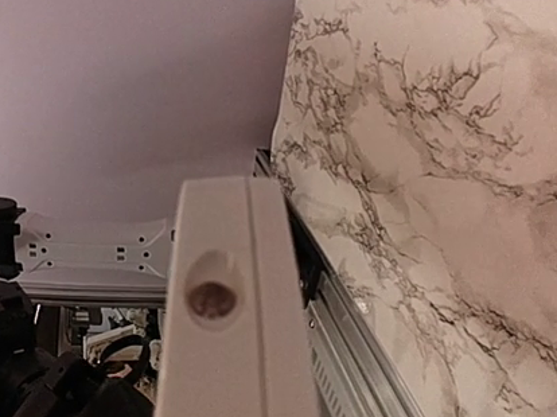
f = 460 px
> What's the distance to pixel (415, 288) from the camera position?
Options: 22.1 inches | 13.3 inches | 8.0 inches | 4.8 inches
13.3 inches
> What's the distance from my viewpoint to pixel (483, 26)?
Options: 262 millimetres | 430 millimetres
262 millimetres
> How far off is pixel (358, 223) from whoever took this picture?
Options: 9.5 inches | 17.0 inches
17.0 inches
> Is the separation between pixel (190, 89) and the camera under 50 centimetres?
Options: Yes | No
No
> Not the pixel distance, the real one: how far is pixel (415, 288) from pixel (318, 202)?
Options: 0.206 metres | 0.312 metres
0.206 metres
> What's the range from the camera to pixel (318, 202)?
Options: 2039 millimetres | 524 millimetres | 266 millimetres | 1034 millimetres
524 millimetres
